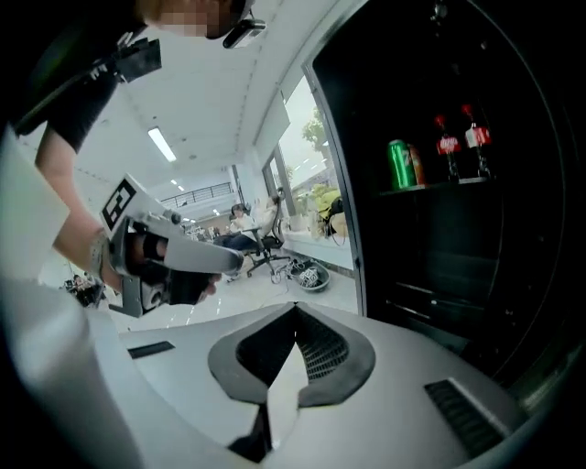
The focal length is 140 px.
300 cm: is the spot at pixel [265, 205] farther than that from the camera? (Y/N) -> N
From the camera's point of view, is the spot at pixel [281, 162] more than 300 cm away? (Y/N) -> N
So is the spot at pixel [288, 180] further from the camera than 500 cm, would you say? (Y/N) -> N
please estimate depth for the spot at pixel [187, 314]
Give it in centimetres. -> 109
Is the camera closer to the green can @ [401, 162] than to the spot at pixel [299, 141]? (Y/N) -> Y
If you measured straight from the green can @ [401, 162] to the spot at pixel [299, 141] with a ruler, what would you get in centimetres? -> 190
